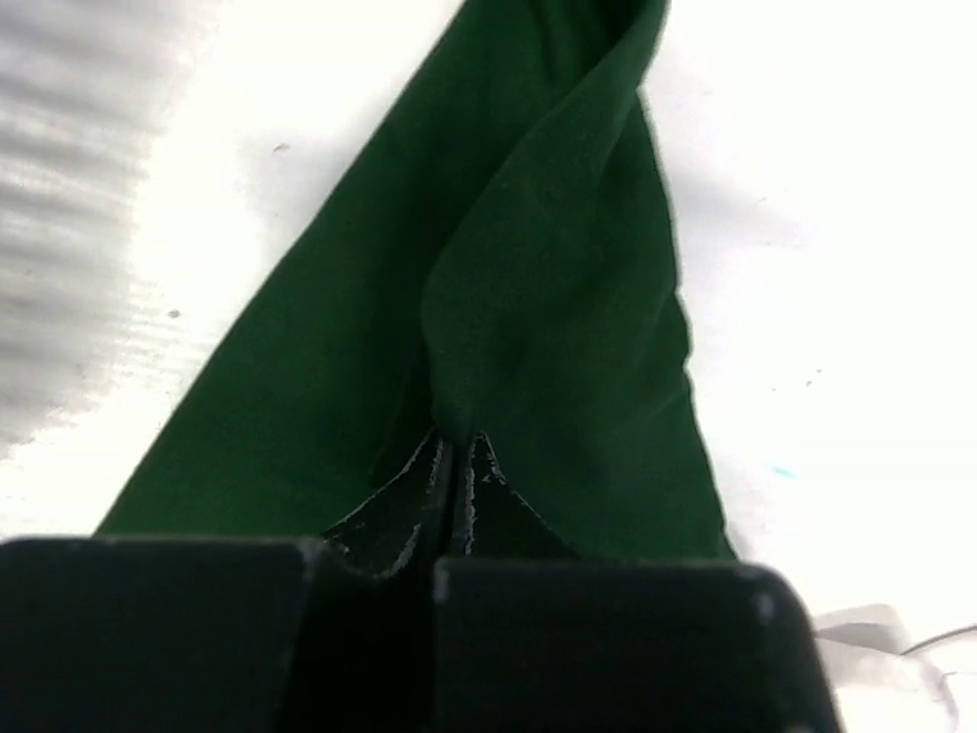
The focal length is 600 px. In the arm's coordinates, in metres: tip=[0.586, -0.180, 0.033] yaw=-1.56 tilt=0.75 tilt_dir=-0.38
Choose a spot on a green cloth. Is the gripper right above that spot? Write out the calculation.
Green cloth: pixel (480, 281)
Spot straight below the gripper: (449, 427)
Gap right in the picture ≈ 0.007 m
Gap up in the picture ≈ 0.039 m
Picture right, in the arm's axes = (cos(yaw), sin(yaw)) = (cos(-1.56), sin(-1.56)) = (0.011, -1.000)
Picture up, in the arm's axes = (-sin(yaw), cos(yaw)) = (1.000, 0.011)
Move = gap right * picture right + gap up * picture up = 0.007 * (0.011, -1.000) + 0.039 * (1.000, 0.011) = (0.039, -0.007) m
New position = tip + move = (0.586, -0.180) + (0.039, -0.007) = (0.625, -0.187) m
Length of the move = sqrt(0.039^2 + (-0.007)^2) = 0.040 m
Lined up (within 0.02 m)? 0.040 >= 0.02, so no
